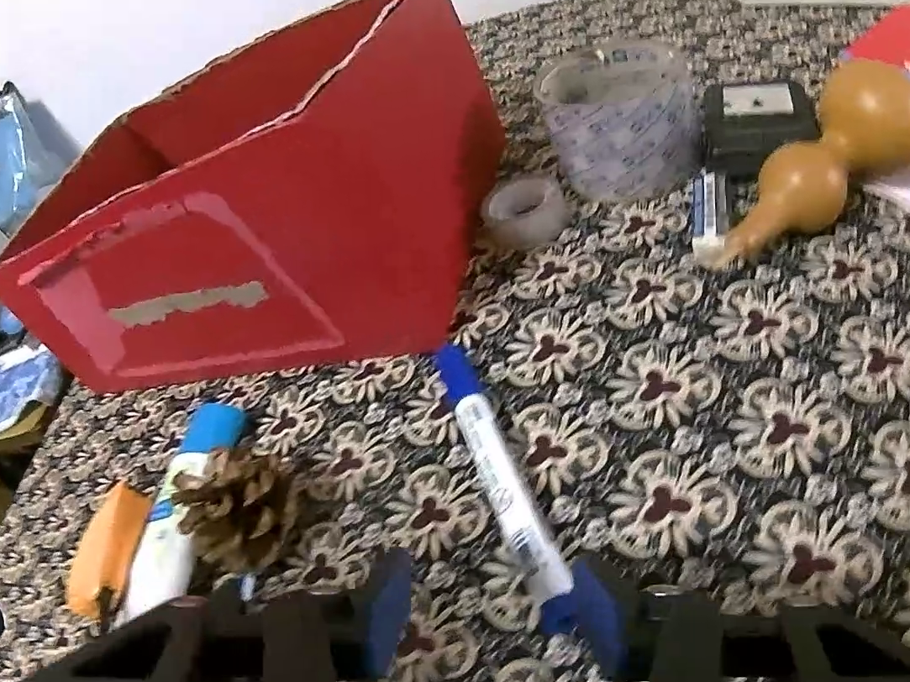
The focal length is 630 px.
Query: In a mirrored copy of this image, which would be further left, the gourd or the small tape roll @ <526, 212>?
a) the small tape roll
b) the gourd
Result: b
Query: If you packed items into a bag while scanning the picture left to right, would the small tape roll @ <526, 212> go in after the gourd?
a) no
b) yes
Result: a
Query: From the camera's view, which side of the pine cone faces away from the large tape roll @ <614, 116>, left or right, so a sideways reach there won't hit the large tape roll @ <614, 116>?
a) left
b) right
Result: a
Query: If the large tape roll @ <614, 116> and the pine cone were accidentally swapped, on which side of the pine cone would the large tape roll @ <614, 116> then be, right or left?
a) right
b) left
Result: b
